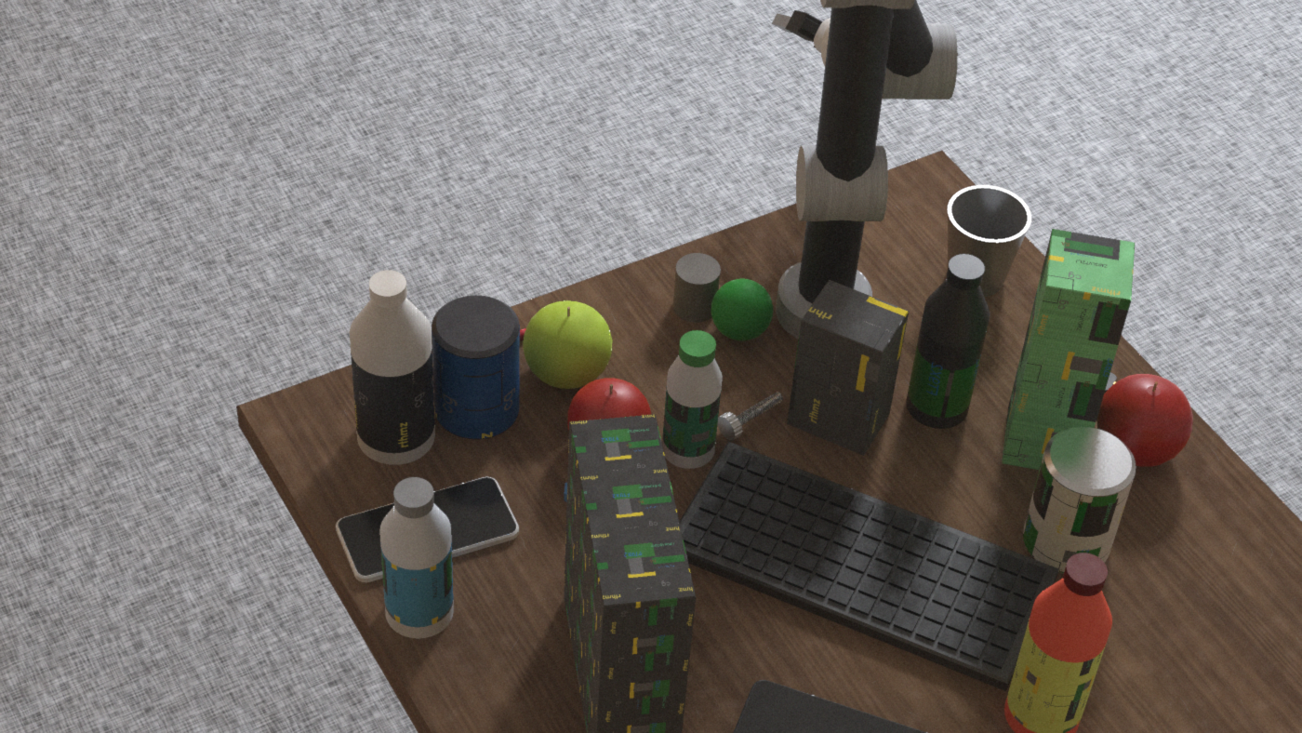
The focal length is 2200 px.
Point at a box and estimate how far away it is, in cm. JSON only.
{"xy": [1069, 341], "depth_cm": 179.2}
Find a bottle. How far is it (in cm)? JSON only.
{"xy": [417, 562], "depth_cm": 168.4}
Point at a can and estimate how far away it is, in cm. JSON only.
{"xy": [1078, 496], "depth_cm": 175.6}
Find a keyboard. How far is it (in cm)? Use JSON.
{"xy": [864, 564], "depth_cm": 180.7}
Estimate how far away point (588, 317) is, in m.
1.912
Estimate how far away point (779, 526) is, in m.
1.829
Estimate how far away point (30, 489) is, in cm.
261.2
